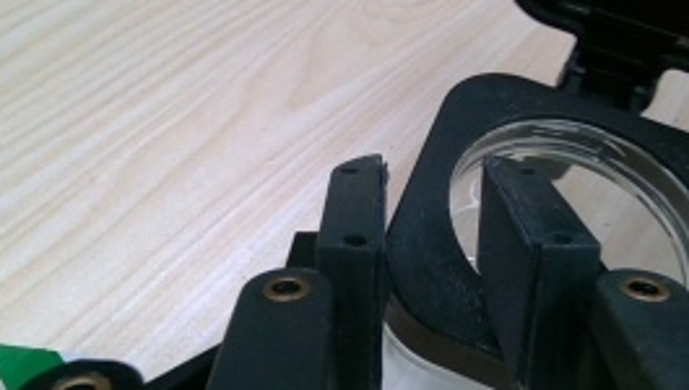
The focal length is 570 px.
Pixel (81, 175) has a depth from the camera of 21.6 cm.
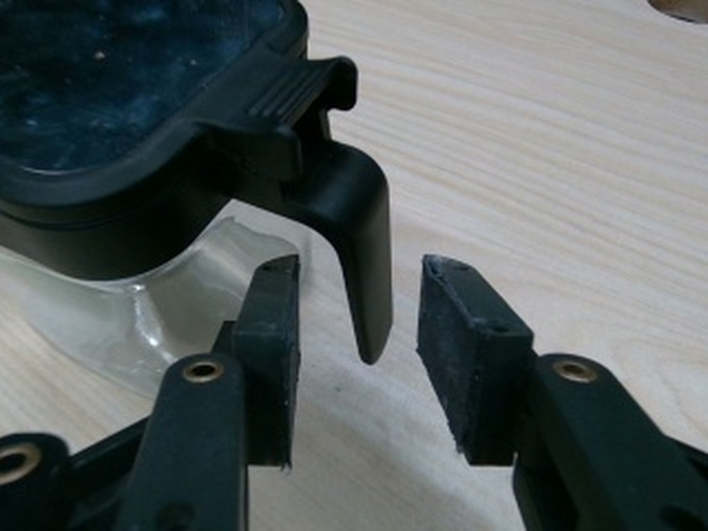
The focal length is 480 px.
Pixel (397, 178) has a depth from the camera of 19.6 cm.
